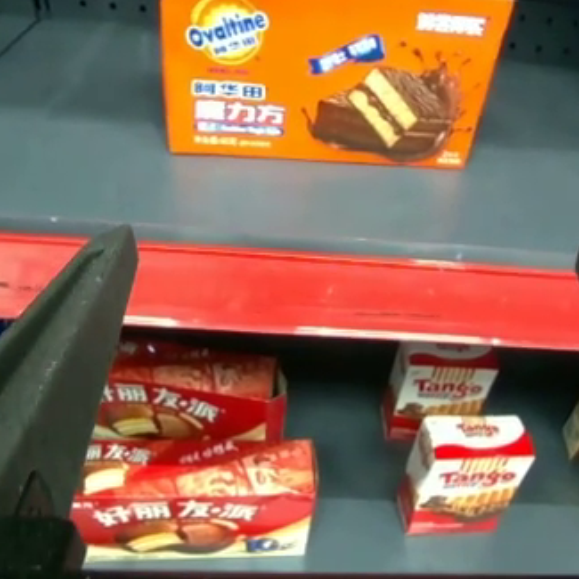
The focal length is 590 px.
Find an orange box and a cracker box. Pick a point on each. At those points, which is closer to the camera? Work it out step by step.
Orange box: pixel (332, 54), depth ~ 29.9 cm
Cracker box: pixel (471, 455), depth ~ 51.3 cm
Compare the depths: 29.9 < 51.3
Closer to the camera: orange box
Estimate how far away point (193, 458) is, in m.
0.502
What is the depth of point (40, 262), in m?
0.272
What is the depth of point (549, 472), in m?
0.648
